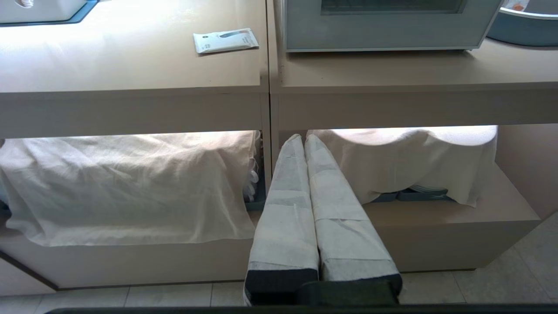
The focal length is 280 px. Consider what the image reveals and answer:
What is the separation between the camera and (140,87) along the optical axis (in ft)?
1.534

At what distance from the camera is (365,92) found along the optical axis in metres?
0.485

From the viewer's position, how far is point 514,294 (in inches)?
42.92

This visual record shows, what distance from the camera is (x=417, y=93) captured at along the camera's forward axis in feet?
1.614

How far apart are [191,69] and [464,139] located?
697 mm

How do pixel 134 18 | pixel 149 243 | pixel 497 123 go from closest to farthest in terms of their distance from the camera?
pixel 497 123
pixel 134 18
pixel 149 243

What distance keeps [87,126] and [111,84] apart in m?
0.103

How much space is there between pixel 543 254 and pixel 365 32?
134.8 centimetres

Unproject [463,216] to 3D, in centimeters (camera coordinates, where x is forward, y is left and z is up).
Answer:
(86.7, -56.5, -17.4)

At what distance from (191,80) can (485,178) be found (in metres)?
0.850

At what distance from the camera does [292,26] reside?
49.5cm

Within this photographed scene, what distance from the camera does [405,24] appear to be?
1.648 ft

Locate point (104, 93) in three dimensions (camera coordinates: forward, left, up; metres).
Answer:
(0.463, 0.289, 0.111)

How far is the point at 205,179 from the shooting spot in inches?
30.50

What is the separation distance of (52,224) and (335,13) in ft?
3.082

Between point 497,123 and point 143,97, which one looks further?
point 497,123

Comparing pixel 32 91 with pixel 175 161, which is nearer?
pixel 32 91

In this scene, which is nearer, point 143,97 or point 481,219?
point 143,97

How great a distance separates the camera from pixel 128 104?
1.582 feet

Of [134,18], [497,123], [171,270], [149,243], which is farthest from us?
[171,270]

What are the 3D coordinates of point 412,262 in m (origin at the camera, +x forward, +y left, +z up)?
(1.060, -0.499, -0.385)

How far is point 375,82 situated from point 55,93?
533mm

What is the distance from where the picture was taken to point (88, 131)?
52.4 cm
